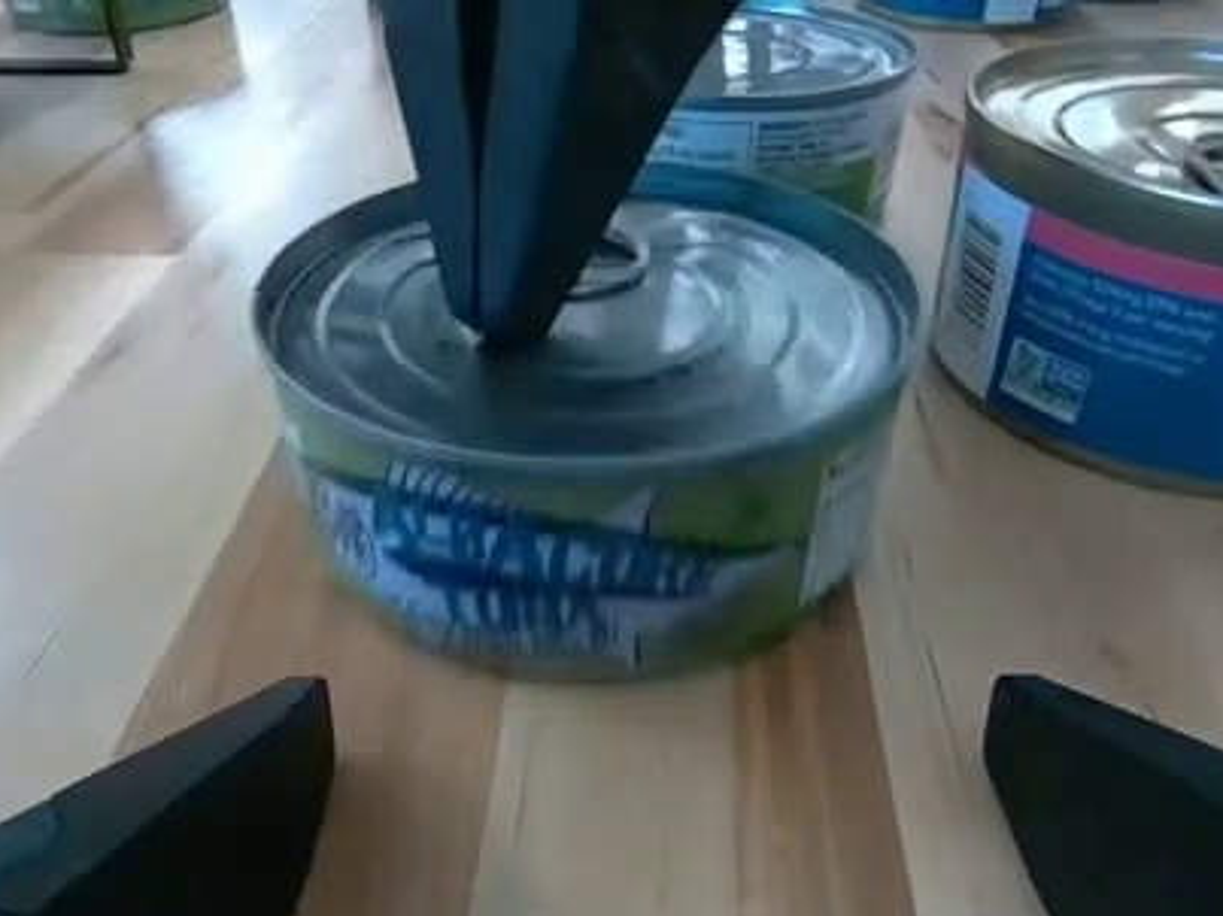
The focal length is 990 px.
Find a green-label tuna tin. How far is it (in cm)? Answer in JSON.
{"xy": [593, 495], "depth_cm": 9.9}
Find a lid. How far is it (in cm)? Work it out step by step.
Location: (720, 347)
Edge pixels: (268, 349), (915, 295)
Size in pixels = sqrt((915 - 268)^2 + (349 - 295)^2) = 649 px
Physical size ≈ 7.8 cm
Distance from the camera = focal length * physical size / size in pixels = 990 * 7.8 / 649 = 11.9 cm
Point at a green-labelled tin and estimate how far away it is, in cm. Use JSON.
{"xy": [790, 116], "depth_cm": 19.0}
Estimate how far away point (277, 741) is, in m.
0.09
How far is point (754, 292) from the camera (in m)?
0.13
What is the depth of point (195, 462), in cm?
15.5
